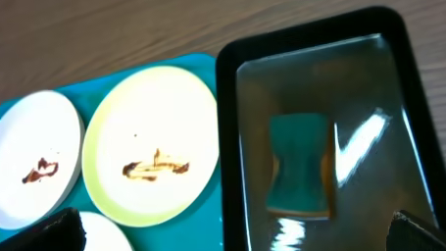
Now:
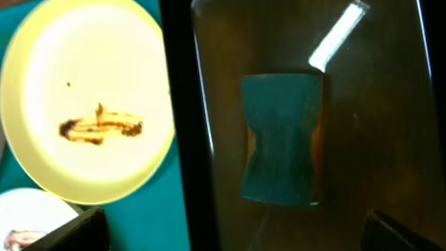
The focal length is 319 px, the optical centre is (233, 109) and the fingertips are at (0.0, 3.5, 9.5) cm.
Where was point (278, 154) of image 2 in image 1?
[296, 173]
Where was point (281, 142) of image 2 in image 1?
[298, 163]
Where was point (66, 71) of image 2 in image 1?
[134, 125]
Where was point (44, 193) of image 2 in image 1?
[102, 217]
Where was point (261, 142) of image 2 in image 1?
[283, 165]
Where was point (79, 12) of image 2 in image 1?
[153, 80]
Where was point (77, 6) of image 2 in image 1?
[153, 76]
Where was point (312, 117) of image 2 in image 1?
[321, 144]
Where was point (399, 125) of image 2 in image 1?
[388, 155]
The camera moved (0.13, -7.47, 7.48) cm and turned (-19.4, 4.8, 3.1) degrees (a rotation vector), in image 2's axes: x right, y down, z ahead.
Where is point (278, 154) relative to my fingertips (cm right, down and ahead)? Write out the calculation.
Same point in image 1: (296, 173)
Lens distortion: small
Corrected for the turn = (296, 173) rotated by (19.4, -4.8, -3.1) degrees = (268, 61)
Shift in y = 61 - 154 = -93 px
Pixels from centre = 61 - 109 = -48 px
Depth = (focal length * move down - pixels from centre * move ahead) / shift = (319 * (-7.47) - (-48) * 7.48) / (-93) = (-2382.93 - (-359.04)) / (-93) = -2023.89 / (-93) = 21.8 cm
Right of the camera = (x - centre x) * depth / focal length = (278 - 233) * 21.8 / 319 = 3.1 cm
Down from the camera = (y - centre y) * depth / focal length = (154 - 109) * 21.8 / 319 = 3.1 cm
Offset = (right, down, depth) - fingertips = (3.1, 3.1, 21.8) - (0.0, 3.5, 9.5) = (3.1, -0.4, 12.3) cm
Between the fingers? no
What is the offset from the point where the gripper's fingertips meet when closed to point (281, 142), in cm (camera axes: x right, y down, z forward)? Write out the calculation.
Same point in image 1: (298, 163)
Lens distortion: small
Corrected for the turn = (298, 163) rotated by (19.4, -4.8, -3.1) degrees = (270, 51)
Shift in y = 51 - 142 = -91 px
Pixels from centre = 51 - 109 = -58 px
Depth = (focal length * move down - pixels from centre * move ahead) / shift = (319 * (-7.47) - (-58) * 7.48) / (-91) = (-2382.93 - (-433.84)) / (-91) = -1949.09 / (-91) = 21.4 cm
Right of the camera = (x - centre x) * depth / focal length = (281 - 233) * 21.4 / 319 = 3.2 cm
Down from the camera = (y - centre y) * depth / focal length = (142 - 109) * 21.4 / 319 = 2.2 cm
Offset = (right, down, depth) - fingertips = (3.2, 2.2, 21.4) - (0.0, 3.5, 9.5) = (3.2, -1.3, 11.9) cm
Between the fingers? no
